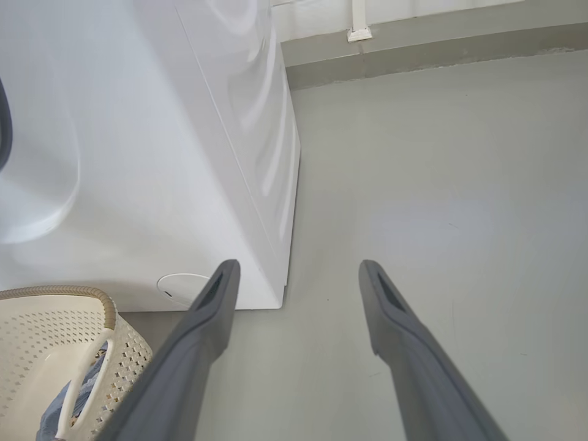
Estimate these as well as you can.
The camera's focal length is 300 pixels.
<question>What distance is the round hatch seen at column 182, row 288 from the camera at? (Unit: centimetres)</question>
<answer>Roughly 40.6 cm from the viewpoint.</answer>
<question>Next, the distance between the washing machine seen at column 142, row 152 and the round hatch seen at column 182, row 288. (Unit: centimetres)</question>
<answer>~22.9 cm</answer>
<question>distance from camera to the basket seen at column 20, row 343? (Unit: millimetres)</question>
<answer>456 mm or so.</answer>
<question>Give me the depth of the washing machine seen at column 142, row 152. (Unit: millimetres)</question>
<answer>Roughly 232 mm.</answer>
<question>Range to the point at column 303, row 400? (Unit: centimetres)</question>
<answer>That's 36.6 cm.</answer>
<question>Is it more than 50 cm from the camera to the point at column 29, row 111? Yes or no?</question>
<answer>no</answer>
